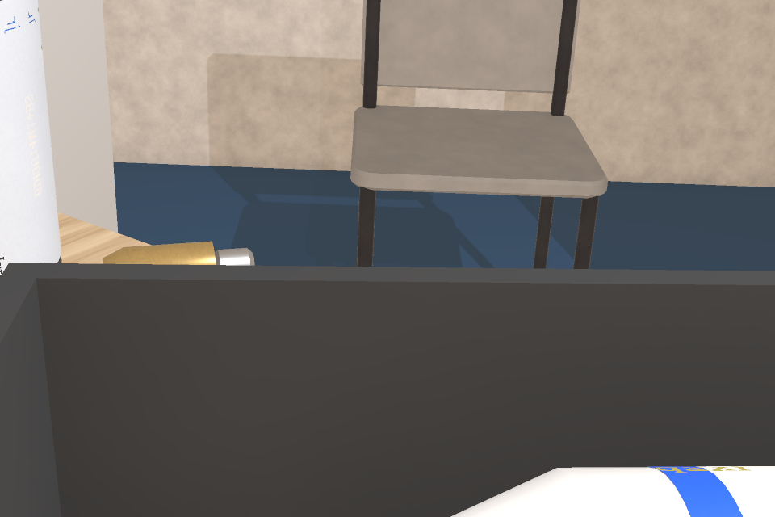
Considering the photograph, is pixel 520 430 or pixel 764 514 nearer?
pixel 764 514

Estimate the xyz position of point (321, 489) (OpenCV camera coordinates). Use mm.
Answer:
(-14, 50, 225)

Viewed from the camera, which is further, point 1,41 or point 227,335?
point 1,41

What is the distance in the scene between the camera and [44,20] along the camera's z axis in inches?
44.61

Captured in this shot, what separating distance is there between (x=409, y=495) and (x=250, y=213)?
2569 mm

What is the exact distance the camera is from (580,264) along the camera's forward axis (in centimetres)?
181.0

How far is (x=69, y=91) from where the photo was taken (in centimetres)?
118.7

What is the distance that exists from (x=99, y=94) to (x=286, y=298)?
1.089 metres

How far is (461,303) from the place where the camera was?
0.683ft

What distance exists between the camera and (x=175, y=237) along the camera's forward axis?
102.22 inches

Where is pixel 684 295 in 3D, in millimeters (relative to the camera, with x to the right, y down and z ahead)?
(60, 7, 211)

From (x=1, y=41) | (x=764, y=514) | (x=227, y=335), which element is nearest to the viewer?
(x=764, y=514)

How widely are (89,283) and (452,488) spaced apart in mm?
89

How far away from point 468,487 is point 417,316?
44 millimetres

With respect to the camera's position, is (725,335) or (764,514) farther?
(725,335)

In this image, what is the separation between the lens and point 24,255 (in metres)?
0.275

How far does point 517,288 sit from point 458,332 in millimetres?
15

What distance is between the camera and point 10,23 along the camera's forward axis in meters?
0.254

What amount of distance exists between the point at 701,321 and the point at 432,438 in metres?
0.061

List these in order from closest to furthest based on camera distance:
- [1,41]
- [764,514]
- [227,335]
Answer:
[764,514], [227,335], [1,41]

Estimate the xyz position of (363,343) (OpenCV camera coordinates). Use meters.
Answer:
(-0.005, 0.017, 0.210)

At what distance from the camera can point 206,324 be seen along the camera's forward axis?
20.6cm

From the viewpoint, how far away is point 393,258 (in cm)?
253.9
